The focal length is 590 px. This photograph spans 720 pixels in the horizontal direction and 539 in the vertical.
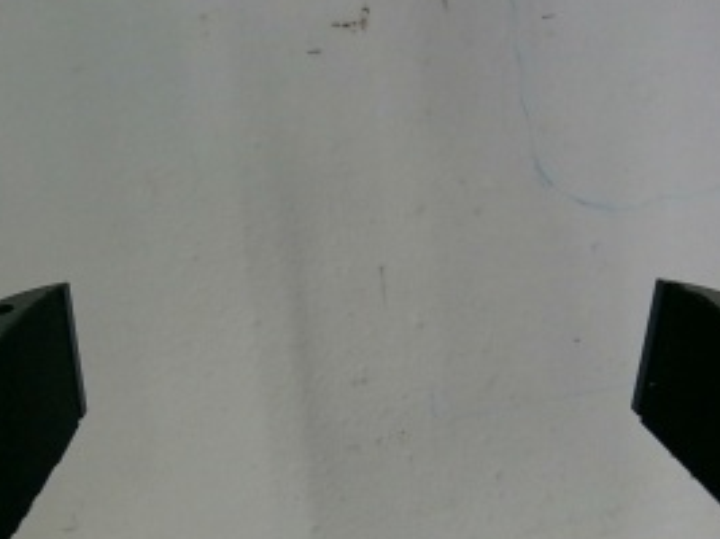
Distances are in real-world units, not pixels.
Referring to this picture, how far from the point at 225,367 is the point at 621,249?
162 mm

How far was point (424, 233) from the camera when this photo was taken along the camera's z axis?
0.752 ft

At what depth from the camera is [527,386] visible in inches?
9.61

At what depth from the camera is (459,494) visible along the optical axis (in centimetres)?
24.7

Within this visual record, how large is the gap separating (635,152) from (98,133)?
203 mm

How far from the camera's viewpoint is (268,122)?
21.5cm

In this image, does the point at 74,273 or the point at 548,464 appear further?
the point at 548,464

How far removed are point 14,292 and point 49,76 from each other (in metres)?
0.08

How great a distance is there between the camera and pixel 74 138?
0.20 metres

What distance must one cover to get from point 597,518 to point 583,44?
191mm

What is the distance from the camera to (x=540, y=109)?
0.752 ft

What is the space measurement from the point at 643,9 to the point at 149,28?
0.600 feet

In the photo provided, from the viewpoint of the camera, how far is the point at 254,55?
21.1 cm

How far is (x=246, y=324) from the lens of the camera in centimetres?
22.4

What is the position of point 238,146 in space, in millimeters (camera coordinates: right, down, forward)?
(-45, -46, 214)

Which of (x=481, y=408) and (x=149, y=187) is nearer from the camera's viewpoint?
(x=149, y=187)

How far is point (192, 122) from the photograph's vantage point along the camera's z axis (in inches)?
8.30

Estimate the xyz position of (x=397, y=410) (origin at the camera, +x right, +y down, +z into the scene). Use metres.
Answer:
(0.014, 0.057, 0.238)

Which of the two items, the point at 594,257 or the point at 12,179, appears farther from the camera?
the point at 594,257

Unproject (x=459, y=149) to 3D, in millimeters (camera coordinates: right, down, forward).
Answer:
(37, -45, 227)
